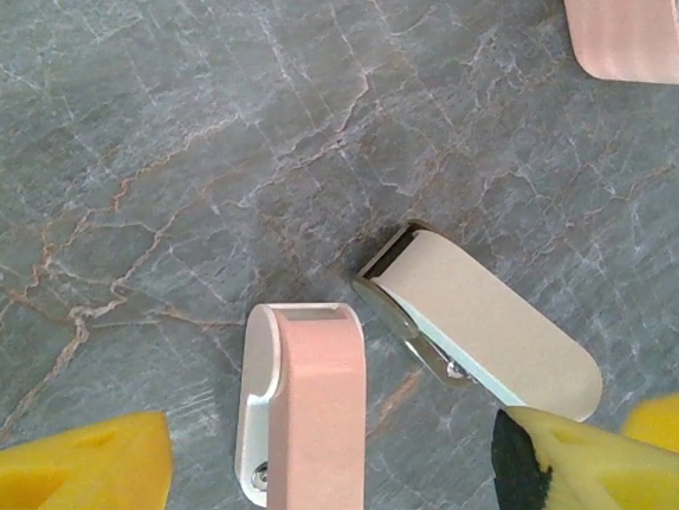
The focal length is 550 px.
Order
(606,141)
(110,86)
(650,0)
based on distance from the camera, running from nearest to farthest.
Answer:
(110,86) < (650,0) < (606,141)

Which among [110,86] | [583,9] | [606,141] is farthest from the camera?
[606,141]

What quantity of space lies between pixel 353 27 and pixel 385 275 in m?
0.074

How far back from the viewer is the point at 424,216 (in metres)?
0.183

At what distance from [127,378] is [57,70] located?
8.3 centimetres

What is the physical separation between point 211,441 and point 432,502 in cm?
9.3

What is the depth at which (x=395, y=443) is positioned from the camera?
0.196 m

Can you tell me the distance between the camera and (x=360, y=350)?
0.483 feet

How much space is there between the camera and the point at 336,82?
0.526 ft

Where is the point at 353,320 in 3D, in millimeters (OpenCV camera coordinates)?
(4, 18, 153)

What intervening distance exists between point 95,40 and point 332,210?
0.261 ft

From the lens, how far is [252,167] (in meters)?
0.154

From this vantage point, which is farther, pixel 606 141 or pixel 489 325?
pixel 606 141

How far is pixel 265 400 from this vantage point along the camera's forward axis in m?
0.159

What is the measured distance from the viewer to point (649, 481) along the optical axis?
0.236 feet

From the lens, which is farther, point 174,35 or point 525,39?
point 525,39

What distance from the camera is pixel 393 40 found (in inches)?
6.53

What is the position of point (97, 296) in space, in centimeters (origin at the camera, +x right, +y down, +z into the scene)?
(-6.4, 1.1, 14.3)

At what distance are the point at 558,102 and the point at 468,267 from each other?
0.085m

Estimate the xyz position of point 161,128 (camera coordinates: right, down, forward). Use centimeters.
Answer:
(-4.7, -3.4, 14.2)

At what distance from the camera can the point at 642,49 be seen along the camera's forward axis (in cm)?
16.9

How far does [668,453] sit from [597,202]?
161 mm

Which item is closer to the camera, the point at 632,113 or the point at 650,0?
the point at 650,0
